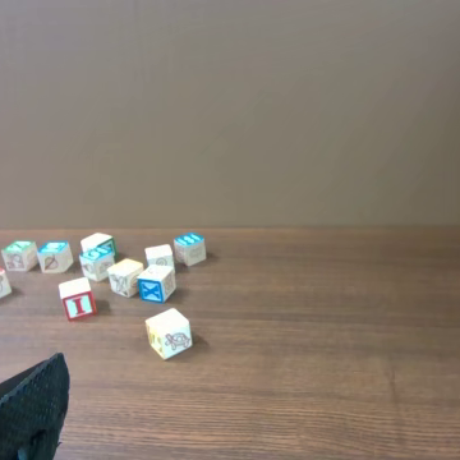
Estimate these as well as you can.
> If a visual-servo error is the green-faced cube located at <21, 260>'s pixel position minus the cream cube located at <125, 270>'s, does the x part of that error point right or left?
left
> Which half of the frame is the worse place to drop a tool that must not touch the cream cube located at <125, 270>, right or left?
left
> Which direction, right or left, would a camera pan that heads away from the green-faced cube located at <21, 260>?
right
